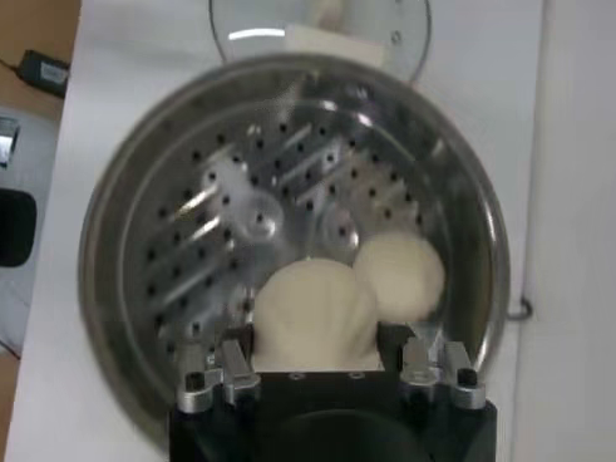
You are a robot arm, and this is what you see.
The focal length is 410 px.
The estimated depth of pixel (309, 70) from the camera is 11.8 inches.
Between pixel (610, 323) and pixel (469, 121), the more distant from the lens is pixel (469, 121).
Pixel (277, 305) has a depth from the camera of 9.0 inches.
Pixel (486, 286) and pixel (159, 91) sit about 16.4 inches from each other.
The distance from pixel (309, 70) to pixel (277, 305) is 6.8 inches.
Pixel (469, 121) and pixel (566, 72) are 5.1 inches apart.
